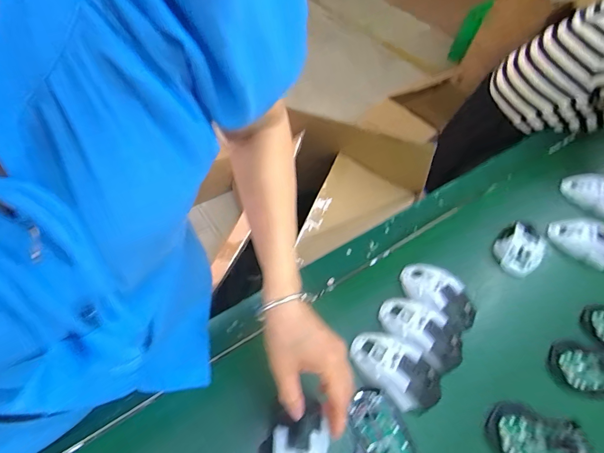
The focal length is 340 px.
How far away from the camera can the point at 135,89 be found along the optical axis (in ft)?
0.496

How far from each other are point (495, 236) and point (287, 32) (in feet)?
1.825

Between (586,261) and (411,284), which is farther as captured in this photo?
(586,261)

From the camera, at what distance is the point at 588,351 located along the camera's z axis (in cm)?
50.7

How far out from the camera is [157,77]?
0.514 ft

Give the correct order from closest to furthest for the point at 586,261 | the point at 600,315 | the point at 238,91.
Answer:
the point at 238,91 < the point at 600,315 < the point at 586,261

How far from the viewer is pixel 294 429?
0.377 meters

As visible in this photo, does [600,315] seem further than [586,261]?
No

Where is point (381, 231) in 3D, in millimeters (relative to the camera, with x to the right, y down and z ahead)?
(137, 9, 608)

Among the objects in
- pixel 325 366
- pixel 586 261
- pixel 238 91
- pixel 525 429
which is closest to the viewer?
pixel 238 91

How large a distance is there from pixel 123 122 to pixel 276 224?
207 millimetres

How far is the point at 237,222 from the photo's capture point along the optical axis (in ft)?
2.299

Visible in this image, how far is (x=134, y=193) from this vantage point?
0.171 meters

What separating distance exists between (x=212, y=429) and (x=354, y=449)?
0.175 meters

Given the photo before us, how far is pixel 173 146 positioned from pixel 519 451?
0.500 meters

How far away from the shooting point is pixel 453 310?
1.628ft

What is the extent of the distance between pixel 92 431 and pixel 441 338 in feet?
1.440

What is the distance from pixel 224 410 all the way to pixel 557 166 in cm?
85.0

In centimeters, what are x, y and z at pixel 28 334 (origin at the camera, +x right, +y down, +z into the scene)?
(-13.7, 5.4, 15.9)

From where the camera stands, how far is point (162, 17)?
0.142 meters

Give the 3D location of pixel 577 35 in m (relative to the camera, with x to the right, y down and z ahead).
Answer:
(0.578, -0.405, 0.762)

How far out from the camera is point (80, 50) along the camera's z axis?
13.0 cm

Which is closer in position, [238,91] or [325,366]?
[238,91]
